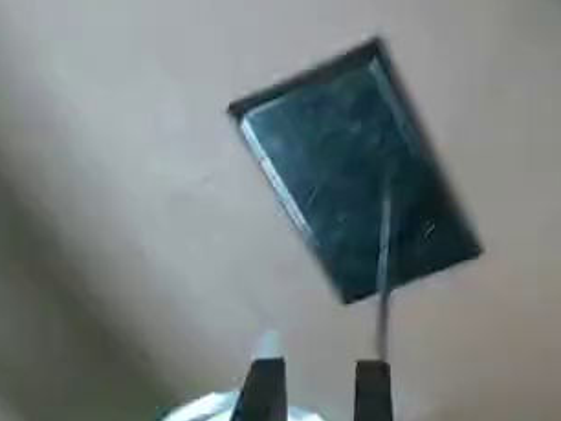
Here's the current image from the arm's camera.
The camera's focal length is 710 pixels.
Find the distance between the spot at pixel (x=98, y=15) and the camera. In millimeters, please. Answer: 548 millimeters
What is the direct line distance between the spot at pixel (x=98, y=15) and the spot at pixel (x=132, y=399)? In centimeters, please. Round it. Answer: 38 centimeters
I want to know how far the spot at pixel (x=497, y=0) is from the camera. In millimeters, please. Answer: 496 millimeters
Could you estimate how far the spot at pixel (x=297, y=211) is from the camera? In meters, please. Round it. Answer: 0.60 meters
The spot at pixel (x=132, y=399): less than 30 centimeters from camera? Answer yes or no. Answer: No
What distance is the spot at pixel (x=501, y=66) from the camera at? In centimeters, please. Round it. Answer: 52 centimeters
